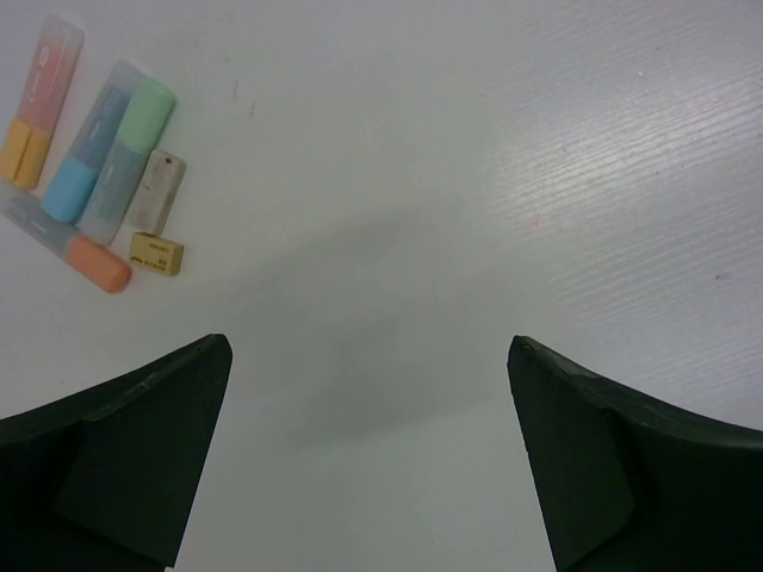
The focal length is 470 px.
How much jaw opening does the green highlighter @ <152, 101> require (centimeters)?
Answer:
2.4 centimeters
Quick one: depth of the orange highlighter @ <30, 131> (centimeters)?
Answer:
31.0 centimeters
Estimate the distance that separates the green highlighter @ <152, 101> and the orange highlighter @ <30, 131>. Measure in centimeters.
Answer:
9.4 centimeters
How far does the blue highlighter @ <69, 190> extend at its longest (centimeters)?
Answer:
11.5 centimeters
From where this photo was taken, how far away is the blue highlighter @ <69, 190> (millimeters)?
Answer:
310 millimeters
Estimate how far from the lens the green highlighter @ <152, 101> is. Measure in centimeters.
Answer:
29.2 centimeters
